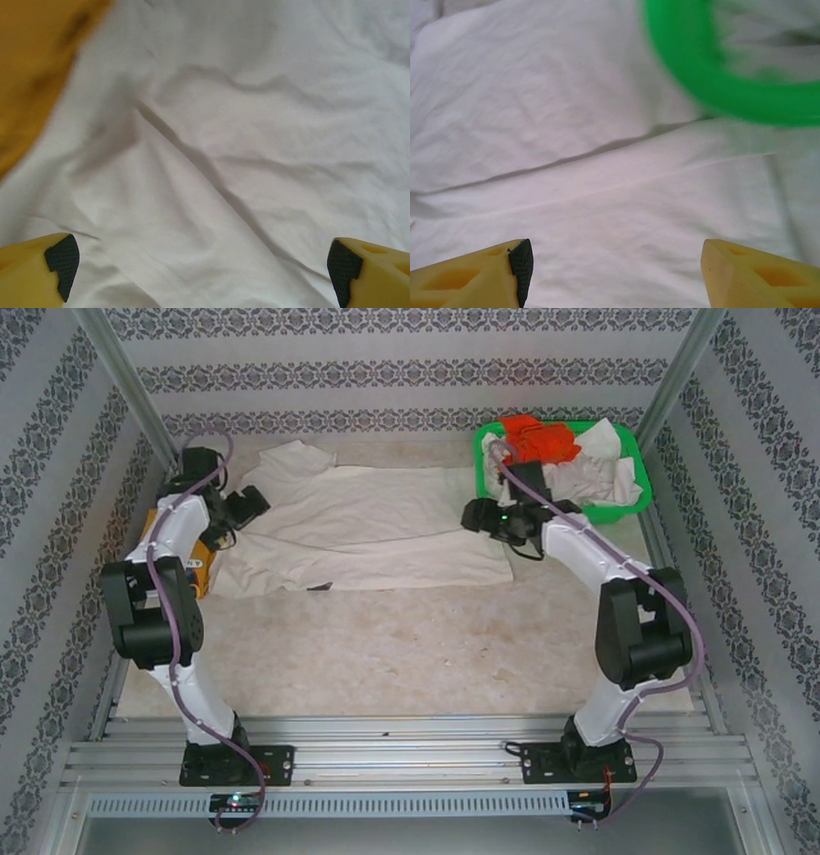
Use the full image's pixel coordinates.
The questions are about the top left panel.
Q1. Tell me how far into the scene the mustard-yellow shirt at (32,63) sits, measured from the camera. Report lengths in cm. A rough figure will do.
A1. 14

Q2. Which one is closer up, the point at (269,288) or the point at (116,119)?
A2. point at (116,119)

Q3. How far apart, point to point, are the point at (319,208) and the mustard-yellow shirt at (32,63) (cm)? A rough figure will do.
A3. 25

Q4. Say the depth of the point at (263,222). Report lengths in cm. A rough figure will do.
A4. 22

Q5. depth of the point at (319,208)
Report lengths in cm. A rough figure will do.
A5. 23

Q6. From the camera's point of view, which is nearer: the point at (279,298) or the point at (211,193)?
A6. point at (211,193)

